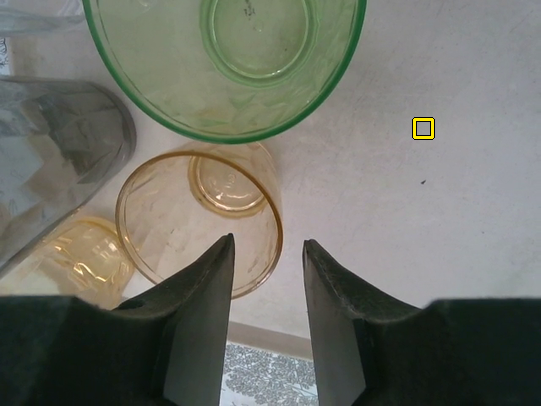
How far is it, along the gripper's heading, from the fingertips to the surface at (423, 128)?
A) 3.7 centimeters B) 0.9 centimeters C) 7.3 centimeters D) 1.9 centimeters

C

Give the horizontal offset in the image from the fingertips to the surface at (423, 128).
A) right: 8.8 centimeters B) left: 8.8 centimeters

A

